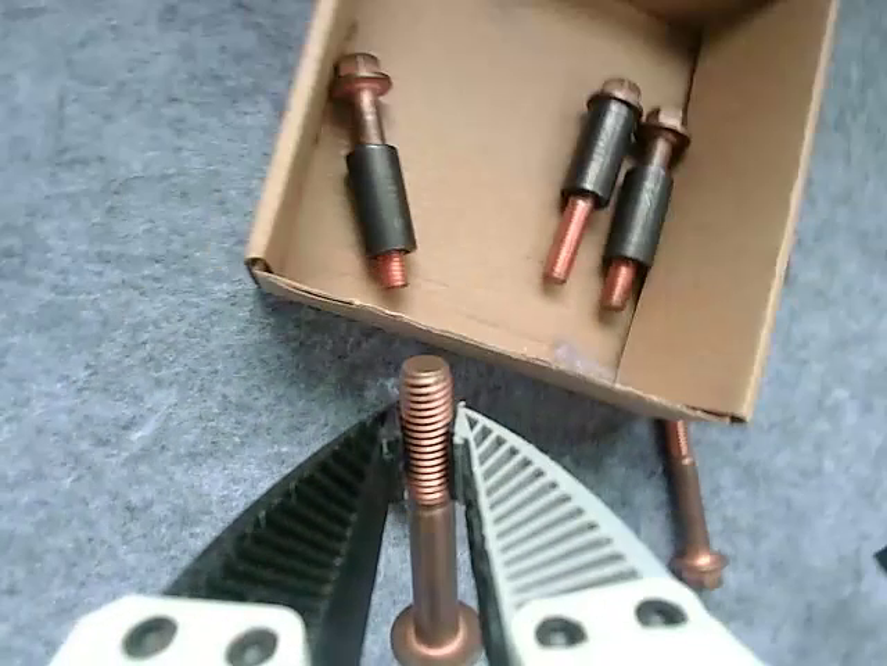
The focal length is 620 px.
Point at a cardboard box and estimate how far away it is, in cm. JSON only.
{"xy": [494, 77], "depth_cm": 23.3}
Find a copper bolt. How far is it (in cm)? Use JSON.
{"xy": [435, 630], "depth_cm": 12.7}
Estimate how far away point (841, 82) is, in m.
0.274
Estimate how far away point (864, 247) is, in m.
0.271
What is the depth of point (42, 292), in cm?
19.5
